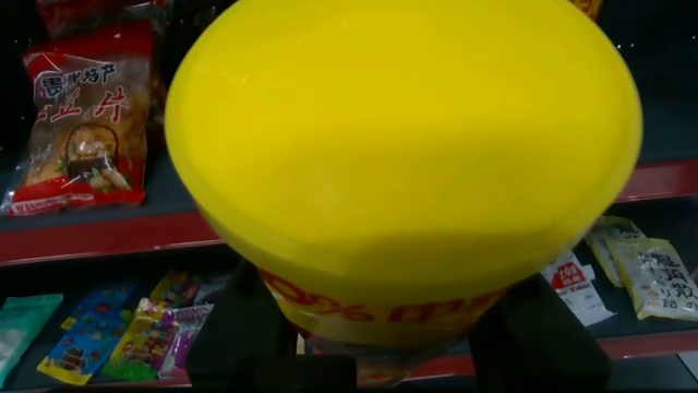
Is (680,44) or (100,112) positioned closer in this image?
(100,112)

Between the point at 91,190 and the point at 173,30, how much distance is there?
289mm

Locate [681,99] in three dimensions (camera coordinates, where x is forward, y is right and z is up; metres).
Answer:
(0.463, 0.432, 0.139)

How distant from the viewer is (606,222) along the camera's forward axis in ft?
2.70

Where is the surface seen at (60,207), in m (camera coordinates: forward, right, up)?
(0.428, -0.354, -0.003)

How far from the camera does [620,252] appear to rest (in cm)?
75.7

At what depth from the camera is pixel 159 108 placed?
52.2cm

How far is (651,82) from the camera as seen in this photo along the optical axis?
50.9 cm

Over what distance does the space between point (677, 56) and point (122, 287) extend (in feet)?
3.90

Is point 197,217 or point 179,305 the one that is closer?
point 197,217

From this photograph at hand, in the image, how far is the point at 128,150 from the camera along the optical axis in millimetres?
441

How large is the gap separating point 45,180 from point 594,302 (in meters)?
0.91

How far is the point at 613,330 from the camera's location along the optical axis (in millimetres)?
665

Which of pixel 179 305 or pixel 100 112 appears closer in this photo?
pixel 100 112

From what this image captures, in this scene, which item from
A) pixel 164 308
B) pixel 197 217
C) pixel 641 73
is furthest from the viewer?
pixel 164 308

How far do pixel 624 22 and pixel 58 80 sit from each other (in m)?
0.86

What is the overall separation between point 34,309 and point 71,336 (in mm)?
209

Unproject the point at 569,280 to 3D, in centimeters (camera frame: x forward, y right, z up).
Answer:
(70.4, 43.7, -14.8)

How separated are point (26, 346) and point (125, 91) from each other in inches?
30.57

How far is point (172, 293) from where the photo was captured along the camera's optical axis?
2.656 feet

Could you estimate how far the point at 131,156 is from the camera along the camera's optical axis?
0.44 m

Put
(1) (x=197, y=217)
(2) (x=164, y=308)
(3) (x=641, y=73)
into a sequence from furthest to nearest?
(2) (x=164, y=308) > (3) (x=641, y=73) > (1) (x=197, y=217)

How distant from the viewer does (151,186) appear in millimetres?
442
